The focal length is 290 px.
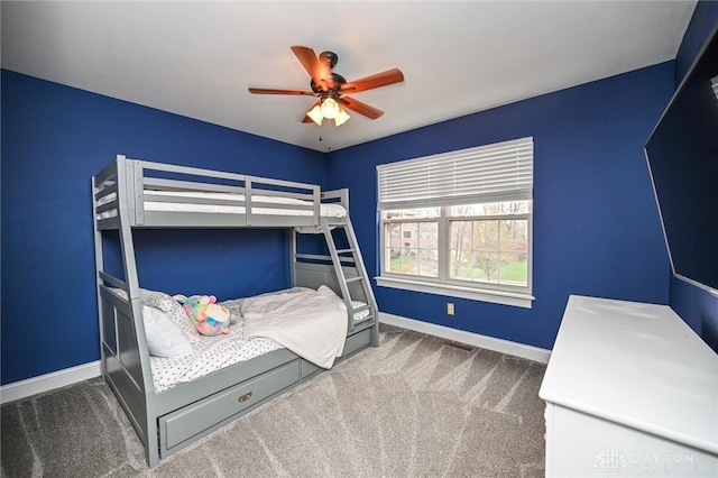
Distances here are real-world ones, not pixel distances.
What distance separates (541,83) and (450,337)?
250 cm

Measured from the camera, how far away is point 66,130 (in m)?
2.30

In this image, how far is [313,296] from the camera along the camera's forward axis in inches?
118

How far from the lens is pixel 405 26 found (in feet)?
5.49

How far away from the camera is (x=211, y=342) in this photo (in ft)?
6.81

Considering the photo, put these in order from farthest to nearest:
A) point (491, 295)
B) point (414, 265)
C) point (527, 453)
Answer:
point (414, 265) → point (491, 295) → point (527, 453)

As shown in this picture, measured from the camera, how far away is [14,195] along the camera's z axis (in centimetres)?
210

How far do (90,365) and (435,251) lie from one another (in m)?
3.38

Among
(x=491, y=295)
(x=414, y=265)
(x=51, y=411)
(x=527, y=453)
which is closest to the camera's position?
(x=527, y=453)

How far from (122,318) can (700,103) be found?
9.45ft

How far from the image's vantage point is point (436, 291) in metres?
3.22

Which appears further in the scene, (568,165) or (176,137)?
(176,137)

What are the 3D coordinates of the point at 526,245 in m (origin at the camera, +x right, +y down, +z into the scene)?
(1.56, 0.06, 2.71)

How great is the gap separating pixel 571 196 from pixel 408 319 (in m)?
2.04

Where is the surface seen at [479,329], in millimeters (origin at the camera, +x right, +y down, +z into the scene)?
(1226, 918, 2949)

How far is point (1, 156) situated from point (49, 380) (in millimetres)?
1692

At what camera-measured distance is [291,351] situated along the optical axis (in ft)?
7.16

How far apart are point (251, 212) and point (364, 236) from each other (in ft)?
5.92

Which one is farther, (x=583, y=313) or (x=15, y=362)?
(x=15, y=362)

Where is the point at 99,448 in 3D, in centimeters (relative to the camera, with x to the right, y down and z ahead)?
(-147, 118, 164)

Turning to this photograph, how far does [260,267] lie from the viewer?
11.7 feet

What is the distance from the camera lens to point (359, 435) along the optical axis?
1.73 metres
